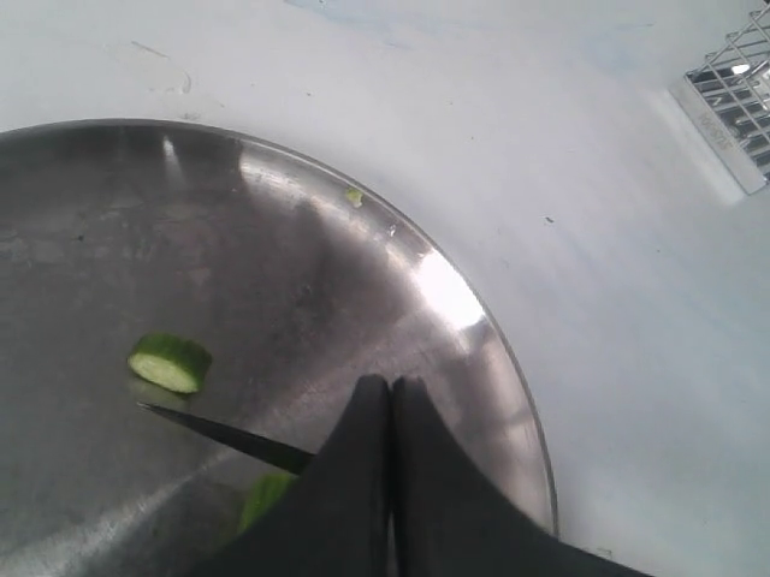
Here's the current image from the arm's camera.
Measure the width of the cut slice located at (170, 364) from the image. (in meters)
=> About 0.024 meters
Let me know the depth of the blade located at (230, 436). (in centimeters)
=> About 21.0 centimeters
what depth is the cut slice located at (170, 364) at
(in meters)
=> About 0.193 meters
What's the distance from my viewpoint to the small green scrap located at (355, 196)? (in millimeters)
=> About 269 millimeters
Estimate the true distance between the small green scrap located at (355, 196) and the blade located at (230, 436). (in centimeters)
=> About 11.6 centimeters
